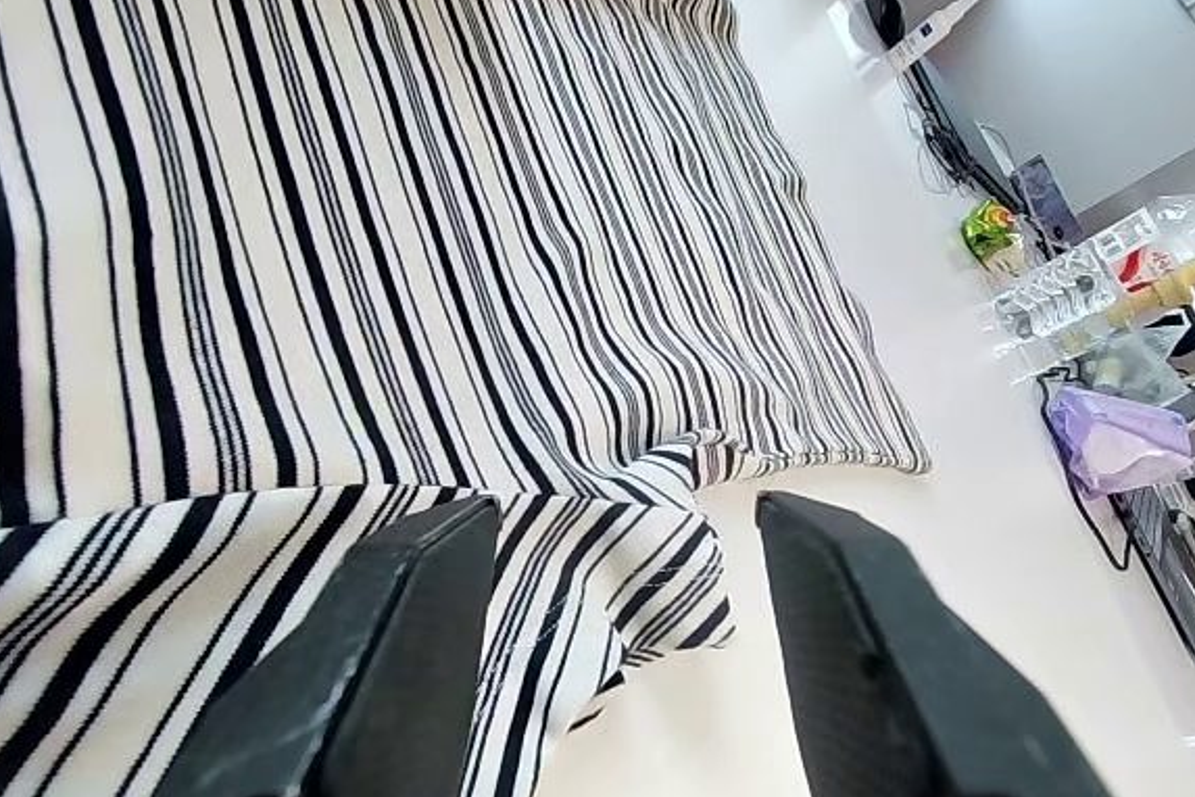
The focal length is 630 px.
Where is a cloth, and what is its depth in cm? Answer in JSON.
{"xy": [370, 226], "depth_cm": 15.7}
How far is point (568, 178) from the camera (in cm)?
22.4
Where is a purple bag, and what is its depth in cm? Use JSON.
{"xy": [1120, 443], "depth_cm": 59.6}
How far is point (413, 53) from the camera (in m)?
0.20
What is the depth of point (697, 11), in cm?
37.6
